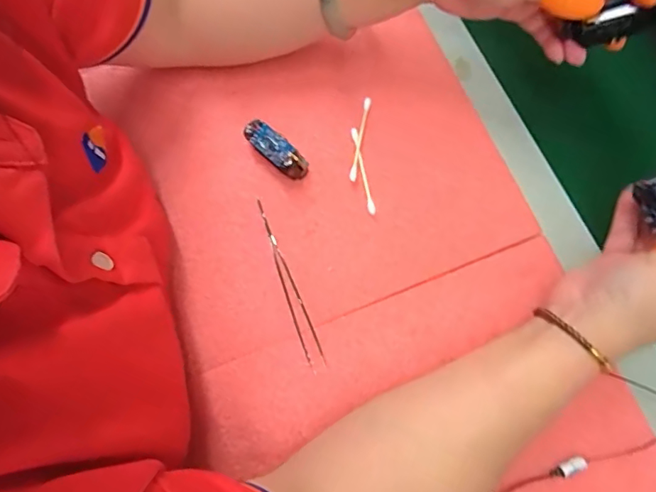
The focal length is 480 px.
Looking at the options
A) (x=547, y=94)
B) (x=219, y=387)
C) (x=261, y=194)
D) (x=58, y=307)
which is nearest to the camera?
(x=58, y=307)

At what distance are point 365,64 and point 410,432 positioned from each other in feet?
0.899

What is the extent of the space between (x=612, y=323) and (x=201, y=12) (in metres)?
0.336

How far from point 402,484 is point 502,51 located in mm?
377

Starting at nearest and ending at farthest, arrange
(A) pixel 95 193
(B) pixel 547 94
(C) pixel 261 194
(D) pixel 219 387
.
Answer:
(A) pixel 95 193 → (D) pixel 219 387 → (C) pixel 261 194 → (B) pixel 547 94

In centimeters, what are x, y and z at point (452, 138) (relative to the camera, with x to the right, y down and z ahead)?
(9.6, -8.3, 37.0)

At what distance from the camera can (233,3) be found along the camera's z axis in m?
0.345

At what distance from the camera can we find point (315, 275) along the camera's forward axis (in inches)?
13.71

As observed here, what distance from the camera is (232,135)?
38.3 centimetres

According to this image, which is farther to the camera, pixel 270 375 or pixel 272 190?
pixel 272 190

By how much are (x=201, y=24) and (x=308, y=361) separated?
25.5 centimetres

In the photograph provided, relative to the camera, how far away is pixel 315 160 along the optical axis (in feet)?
1.220

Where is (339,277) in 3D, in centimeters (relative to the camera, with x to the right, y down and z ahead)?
(0.8, 2.3, 34.8)

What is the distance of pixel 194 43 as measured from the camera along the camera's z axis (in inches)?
14.03

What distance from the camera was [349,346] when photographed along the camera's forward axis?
335 millimetres

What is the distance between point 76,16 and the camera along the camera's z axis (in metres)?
0.272

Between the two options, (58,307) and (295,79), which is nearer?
(58,307)

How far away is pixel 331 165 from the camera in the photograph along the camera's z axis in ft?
1.217

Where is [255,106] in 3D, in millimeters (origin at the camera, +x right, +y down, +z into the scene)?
(-59, -113, 388)

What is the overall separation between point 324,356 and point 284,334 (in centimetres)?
3.2

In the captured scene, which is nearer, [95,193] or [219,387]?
[95,193]

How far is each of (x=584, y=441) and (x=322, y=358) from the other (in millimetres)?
175

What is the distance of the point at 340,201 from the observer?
1.190 ft
